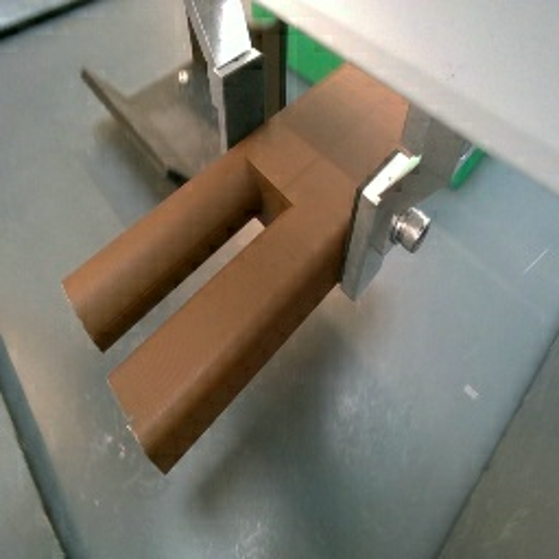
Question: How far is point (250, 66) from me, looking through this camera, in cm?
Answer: 14.7

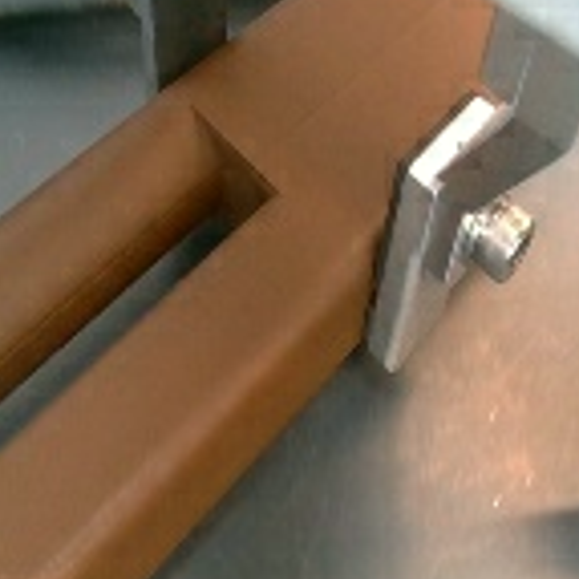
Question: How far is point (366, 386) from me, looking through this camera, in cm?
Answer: 14.8

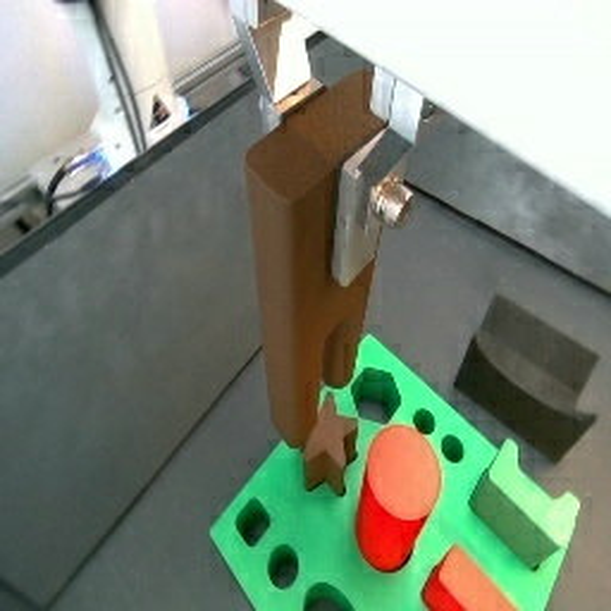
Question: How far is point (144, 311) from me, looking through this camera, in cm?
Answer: 40.2

